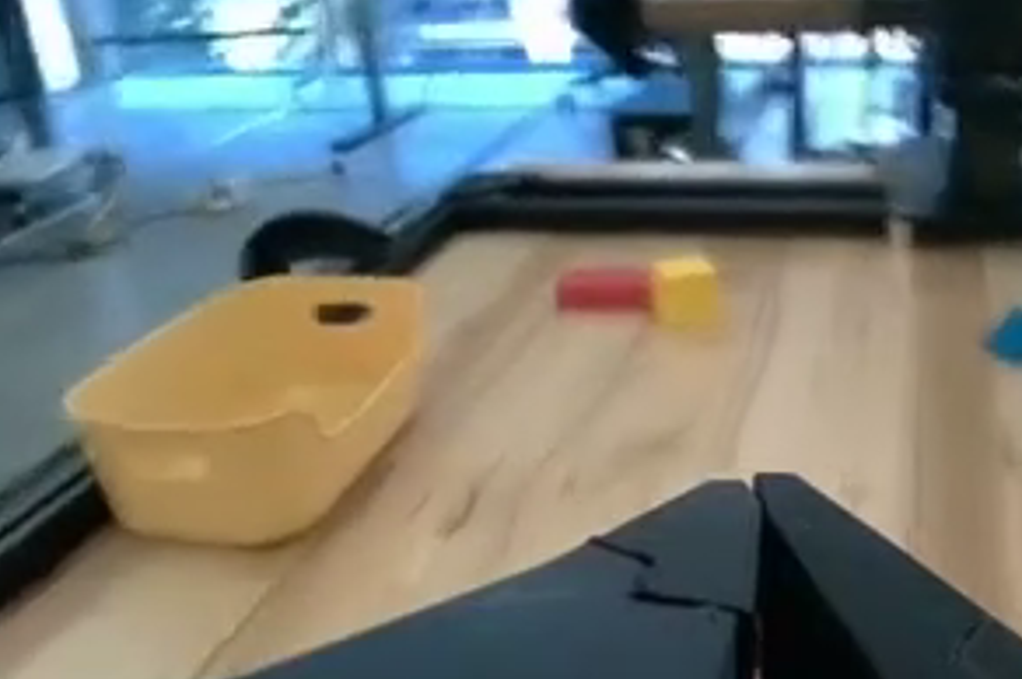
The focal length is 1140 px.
Q: I'm curious, is the orange-yellow bin near (x=225, y=453) wider than 28 cm? Return a boolean.
A: False
Q: Which way does the orange-yellow bin near (x=225, y=453) need to move, left or right, to be horizontally centred in the photo?
A: Right.
